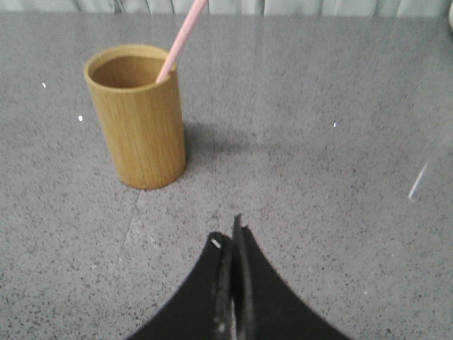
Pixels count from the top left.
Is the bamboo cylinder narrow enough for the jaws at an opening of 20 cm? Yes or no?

yes

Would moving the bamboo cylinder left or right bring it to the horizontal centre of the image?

right

